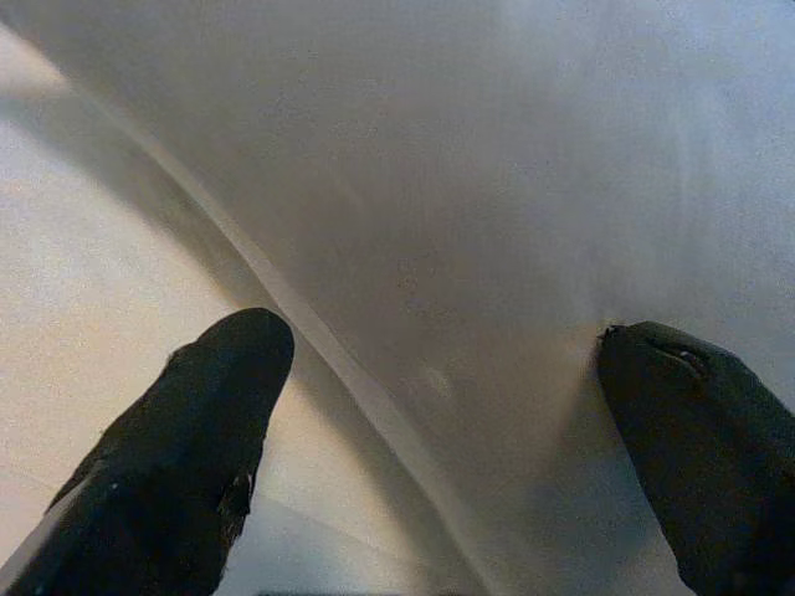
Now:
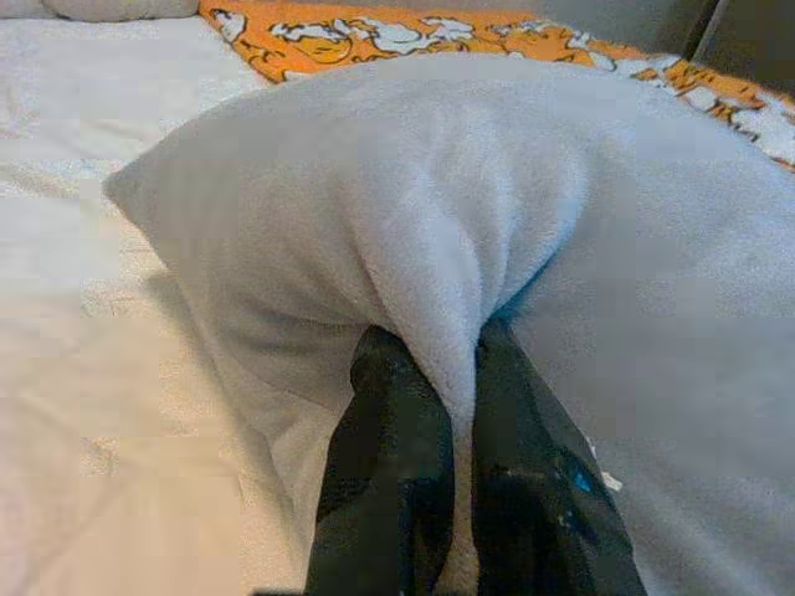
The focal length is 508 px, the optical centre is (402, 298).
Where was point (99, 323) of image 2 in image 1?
out of view
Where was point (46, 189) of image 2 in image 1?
out of view
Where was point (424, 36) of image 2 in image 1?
out of view
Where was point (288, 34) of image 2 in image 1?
out of view
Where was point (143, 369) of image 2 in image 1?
out of view
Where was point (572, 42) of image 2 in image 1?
out of view
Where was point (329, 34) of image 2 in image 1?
out of view
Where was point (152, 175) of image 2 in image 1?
out of view
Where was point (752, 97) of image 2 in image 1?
out of view
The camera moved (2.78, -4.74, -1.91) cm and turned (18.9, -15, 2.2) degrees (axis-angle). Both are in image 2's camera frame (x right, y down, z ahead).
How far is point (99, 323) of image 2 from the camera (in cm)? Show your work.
In image 1: out of view, so can't triangulate
Depth ≈ 31.0 cm
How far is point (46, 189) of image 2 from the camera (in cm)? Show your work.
In image 1: out of view, so can't triangulate
Depth ≈ 42.2 cm
